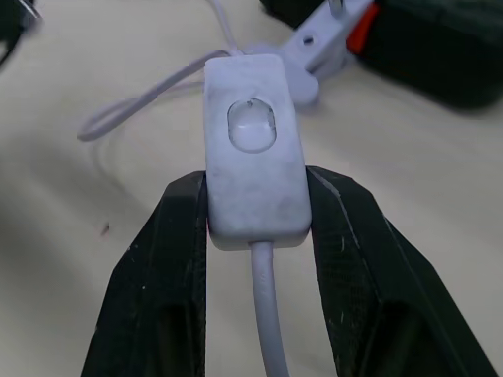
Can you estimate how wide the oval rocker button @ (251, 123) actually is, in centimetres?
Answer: About 1.2 cm
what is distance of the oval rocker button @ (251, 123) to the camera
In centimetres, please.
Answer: About 10.0 cm
